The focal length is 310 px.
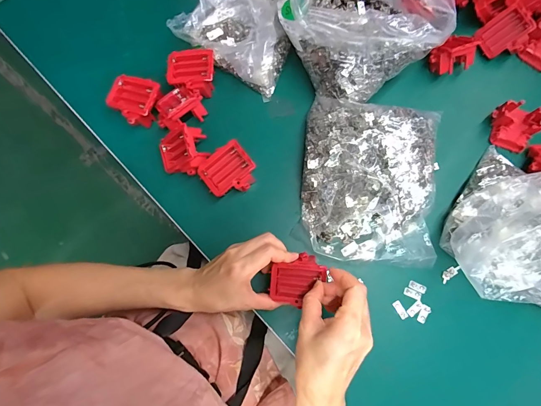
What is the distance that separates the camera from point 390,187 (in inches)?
16.01

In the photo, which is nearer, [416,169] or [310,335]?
[310,335]

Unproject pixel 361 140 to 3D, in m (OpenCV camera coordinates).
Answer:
(0.119, -0.081, 0.395)

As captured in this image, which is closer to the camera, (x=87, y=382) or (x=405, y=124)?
(x=87, y=382)

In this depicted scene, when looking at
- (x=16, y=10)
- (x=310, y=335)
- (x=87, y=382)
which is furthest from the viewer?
(x=16, y=10)

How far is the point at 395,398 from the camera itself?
40.7 centimetres

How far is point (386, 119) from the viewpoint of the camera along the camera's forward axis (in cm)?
40.1

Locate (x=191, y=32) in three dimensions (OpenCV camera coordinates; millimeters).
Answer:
(-113, -244, 454)

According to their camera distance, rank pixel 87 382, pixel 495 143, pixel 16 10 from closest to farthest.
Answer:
pixel 87 382 → pixel 495 143 → pixel 16 10

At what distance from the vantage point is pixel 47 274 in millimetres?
388

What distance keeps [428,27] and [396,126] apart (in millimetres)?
115

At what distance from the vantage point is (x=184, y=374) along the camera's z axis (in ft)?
1.070

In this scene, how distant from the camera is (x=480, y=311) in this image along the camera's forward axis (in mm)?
395

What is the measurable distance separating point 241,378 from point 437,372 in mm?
259

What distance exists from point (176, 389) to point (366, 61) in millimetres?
432

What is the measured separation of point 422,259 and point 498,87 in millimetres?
307

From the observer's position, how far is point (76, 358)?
264 mm

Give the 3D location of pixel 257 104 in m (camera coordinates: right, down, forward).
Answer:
(-0.018, -0.147, 0.465)

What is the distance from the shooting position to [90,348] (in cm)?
28.1

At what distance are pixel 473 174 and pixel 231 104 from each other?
0.364 metres

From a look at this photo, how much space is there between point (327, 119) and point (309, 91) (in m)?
0.067

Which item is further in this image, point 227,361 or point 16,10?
point 16,10

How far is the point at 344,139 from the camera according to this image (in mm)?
398
